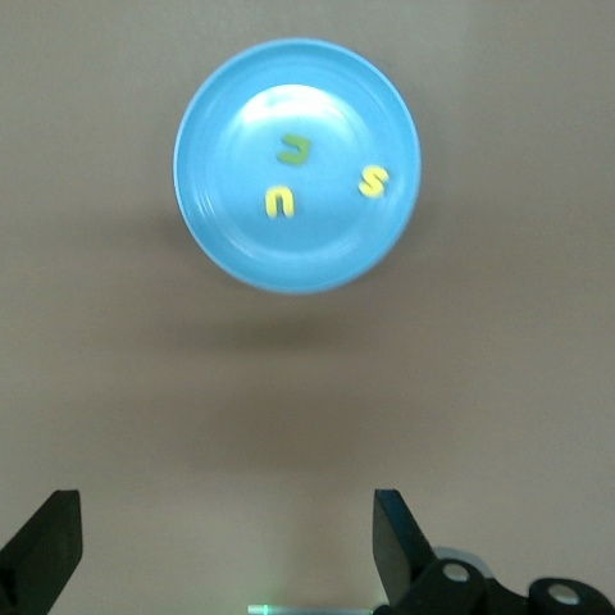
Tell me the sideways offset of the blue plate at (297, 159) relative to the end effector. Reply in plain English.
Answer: The left/right displacement of the blue plate at (297, 159) relative to the tool tip is 1.6 in to the right.
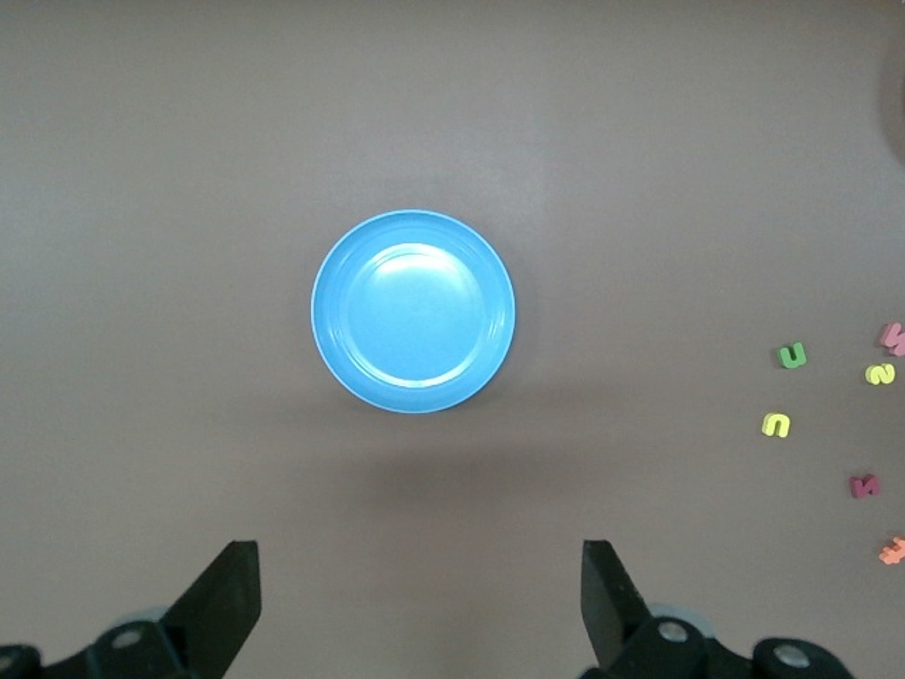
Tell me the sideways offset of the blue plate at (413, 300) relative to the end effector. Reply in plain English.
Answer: The left/right displacement of the blue plate at (413, 300) relative to the tool tip is 1.3 in to the left.
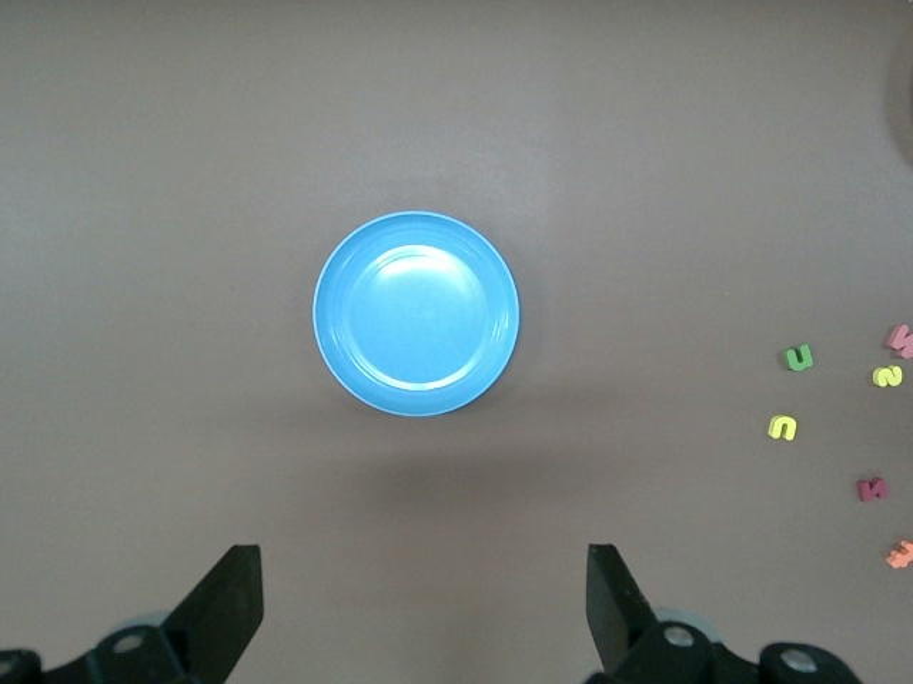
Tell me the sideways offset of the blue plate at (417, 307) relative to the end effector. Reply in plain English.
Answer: The left/right displacement of the blue plate at (417, 307) relative to the tool tip is 1.3 in to the left.
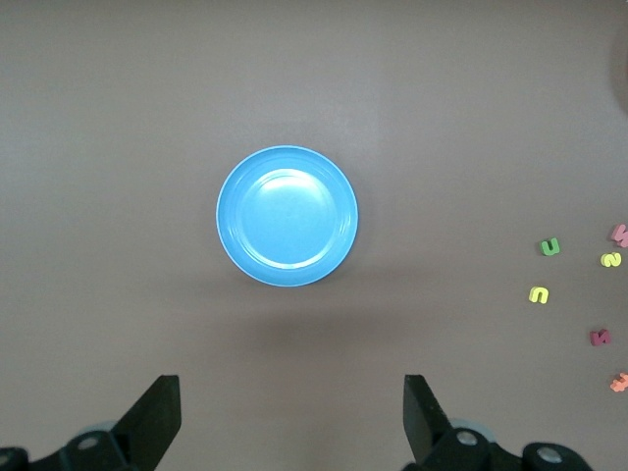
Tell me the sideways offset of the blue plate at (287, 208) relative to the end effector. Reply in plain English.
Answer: The left/right displacement of the blue plate at (287, 208) relative to the tool tip is 1.3 in to the left.
